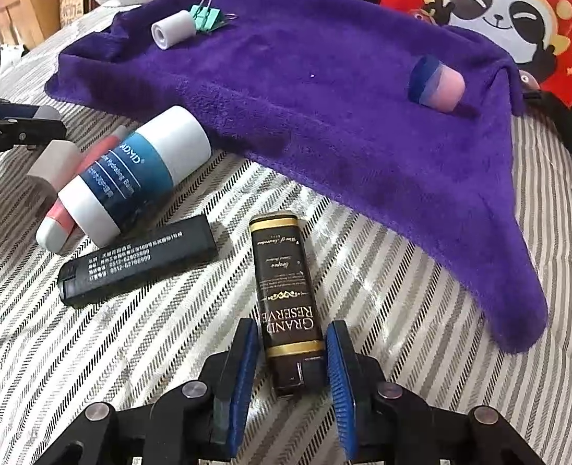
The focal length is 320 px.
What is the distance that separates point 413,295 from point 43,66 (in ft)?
1.46

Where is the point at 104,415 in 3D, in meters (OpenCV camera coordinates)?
(-0.044, 0.044, 0.059)

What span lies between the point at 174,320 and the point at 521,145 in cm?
27.1

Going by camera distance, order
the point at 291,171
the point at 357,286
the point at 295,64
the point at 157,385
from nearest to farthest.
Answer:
the point at 157,385 < the point at 357,286 < the point at 291,171 < the point at 295,64

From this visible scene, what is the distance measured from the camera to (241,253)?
0.14 metres

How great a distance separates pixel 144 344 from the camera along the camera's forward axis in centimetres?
12.1

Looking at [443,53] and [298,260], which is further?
[443,53]

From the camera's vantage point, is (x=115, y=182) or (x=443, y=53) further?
(x=443, y=53)

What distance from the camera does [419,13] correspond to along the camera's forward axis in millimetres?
238

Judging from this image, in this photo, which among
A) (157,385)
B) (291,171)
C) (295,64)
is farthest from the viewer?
(295,64)

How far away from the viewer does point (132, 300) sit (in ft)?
0.43

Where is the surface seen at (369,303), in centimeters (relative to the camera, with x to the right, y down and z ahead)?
(3.6, 3.1, 13.3)

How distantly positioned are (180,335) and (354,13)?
0.30 m

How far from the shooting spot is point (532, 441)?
0.310 ft

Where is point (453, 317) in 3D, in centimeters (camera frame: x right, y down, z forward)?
(7.7, 3.8, 12.9)

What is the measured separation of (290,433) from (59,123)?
241 mm

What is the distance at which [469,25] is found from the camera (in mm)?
216

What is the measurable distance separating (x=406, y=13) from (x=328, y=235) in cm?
23.9

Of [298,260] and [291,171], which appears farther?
[291,171]

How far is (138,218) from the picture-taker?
0.15m

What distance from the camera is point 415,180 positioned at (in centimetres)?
12.4

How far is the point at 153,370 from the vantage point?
0.12m

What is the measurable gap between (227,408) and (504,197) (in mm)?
137
